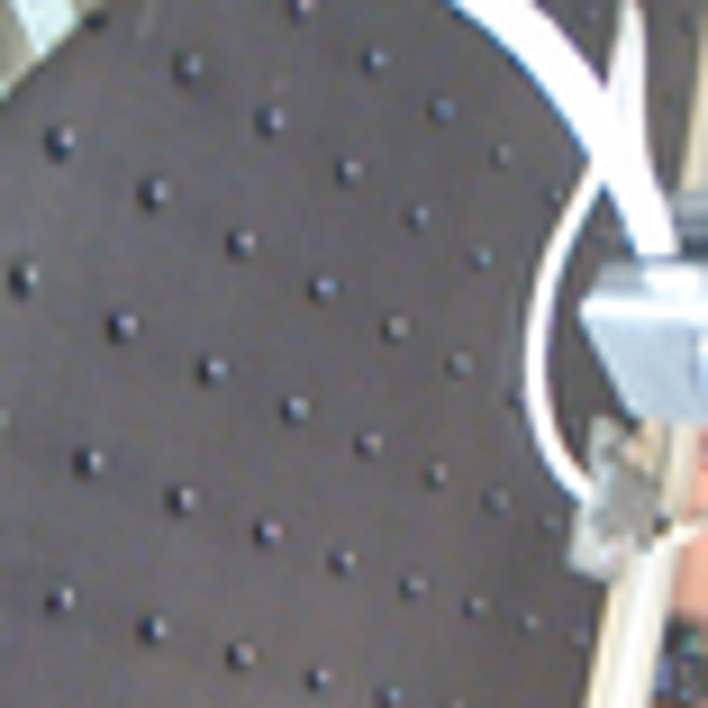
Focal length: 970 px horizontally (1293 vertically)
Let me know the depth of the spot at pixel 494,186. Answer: 11.2in
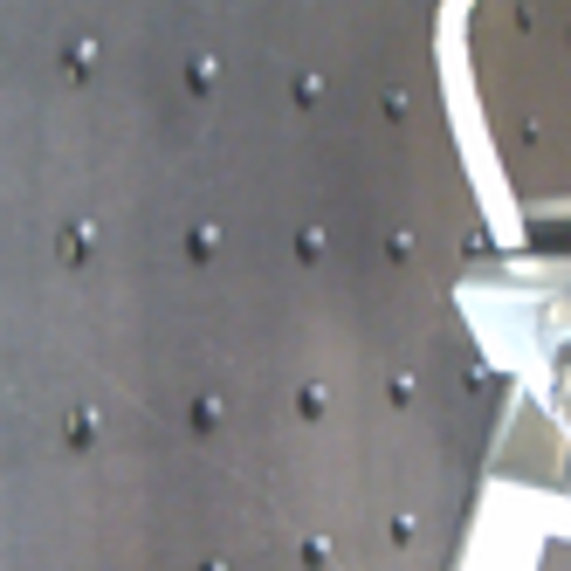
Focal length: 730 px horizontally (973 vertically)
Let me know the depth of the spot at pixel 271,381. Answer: 5.9in
